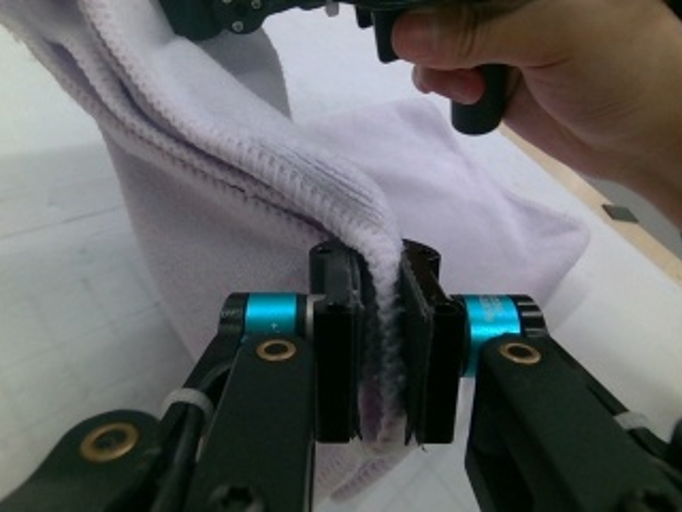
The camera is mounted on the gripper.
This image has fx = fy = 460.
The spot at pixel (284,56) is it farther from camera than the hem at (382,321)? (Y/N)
Y
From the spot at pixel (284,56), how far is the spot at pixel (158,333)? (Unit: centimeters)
Estimated: 28.6 cm.
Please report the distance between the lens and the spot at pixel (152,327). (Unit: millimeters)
Estimated at 186 mm.
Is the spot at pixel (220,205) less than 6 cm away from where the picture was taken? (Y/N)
N
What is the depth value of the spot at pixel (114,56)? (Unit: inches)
Its depth is about 4.2 in.
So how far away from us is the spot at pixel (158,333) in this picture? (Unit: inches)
The camera is 7.3 in from the spot at pixel (158,333).
